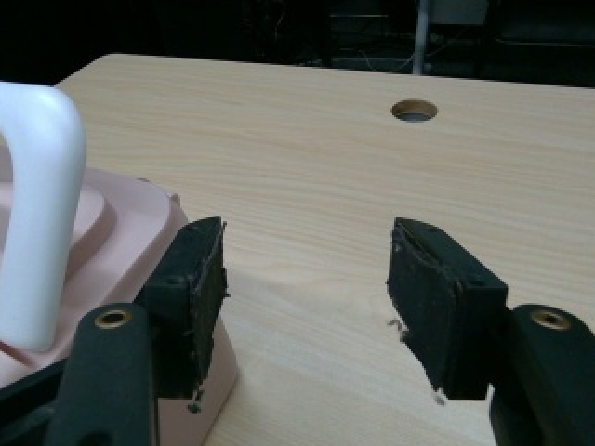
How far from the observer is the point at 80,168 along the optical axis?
11.4 centimetres

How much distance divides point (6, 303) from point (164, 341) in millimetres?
75

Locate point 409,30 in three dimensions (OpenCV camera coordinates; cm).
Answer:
(53.0, -91.2, 194.1)

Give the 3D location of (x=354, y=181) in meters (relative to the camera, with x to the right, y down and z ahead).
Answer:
(0.053, -0.039, 0.384)

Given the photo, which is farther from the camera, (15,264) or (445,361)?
(15,264)

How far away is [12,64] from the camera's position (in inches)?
47.87

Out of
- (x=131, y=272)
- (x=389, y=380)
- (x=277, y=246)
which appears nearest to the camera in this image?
(x=131, y=272)

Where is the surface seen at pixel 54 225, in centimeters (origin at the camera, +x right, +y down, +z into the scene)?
(-7.0, 0.1, 11.2)

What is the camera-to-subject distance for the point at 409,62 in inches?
72.72

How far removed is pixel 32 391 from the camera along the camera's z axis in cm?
6.1

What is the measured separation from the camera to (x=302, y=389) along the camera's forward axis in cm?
24.9

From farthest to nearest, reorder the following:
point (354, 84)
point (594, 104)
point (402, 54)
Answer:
point (402, 54) > point (354, 84) > point (594, 104)

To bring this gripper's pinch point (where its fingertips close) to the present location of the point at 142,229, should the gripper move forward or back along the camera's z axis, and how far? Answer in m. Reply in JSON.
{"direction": "forward", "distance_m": 0.048}

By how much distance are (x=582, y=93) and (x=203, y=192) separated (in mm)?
417

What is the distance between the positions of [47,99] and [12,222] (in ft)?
0.120

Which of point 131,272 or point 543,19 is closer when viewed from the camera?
point 131,272

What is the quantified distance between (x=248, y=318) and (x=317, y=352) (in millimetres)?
55

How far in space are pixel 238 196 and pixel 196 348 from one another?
1.042 ft

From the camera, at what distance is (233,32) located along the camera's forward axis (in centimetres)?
161.7

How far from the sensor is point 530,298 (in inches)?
11.09

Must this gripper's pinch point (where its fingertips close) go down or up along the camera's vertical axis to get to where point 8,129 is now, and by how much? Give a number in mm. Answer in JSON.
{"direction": "up", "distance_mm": 33}

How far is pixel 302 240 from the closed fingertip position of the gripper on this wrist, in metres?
0.224

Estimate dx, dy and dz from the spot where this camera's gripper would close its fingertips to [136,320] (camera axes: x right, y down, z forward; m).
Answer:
(-0.028, 0.010, -0.048)

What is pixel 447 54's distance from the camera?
1821mm

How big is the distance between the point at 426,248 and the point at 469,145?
359 millimetres

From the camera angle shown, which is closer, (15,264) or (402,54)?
(15,264)

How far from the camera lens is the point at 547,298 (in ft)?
0.921
